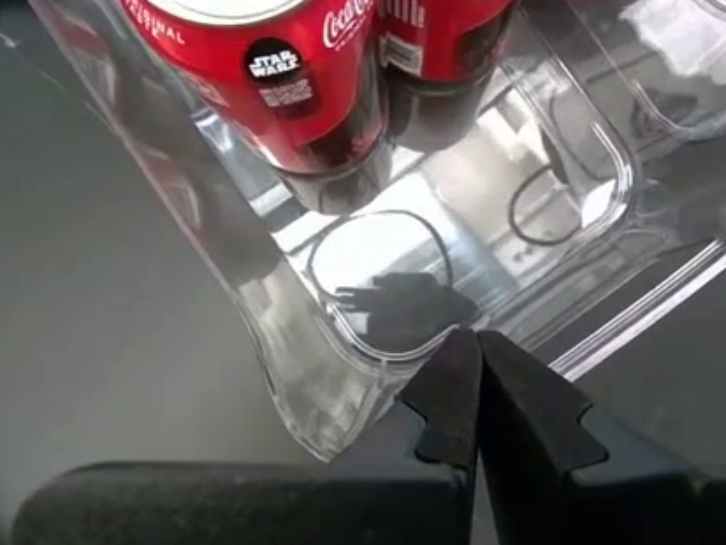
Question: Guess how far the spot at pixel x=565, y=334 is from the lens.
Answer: 245 millimeters

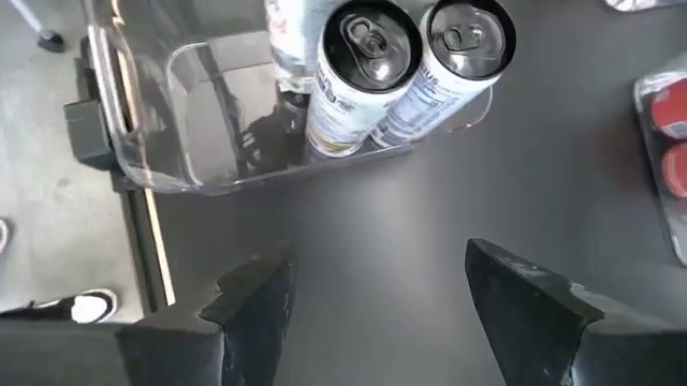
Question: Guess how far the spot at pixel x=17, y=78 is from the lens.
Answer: 1125 millimeters

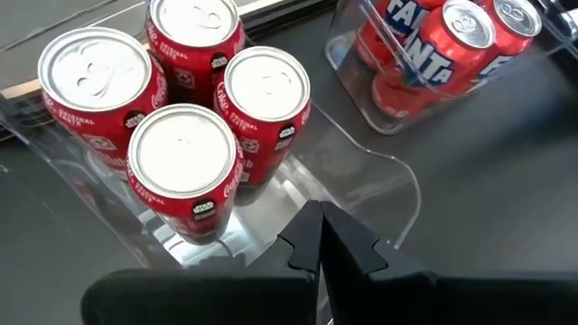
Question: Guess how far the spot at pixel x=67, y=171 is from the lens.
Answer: 261 millimeters

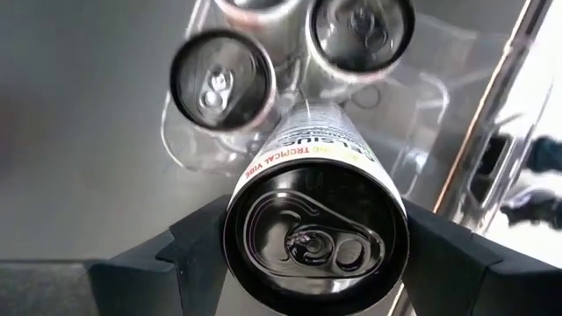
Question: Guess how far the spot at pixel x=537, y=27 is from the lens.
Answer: 295 millimeters

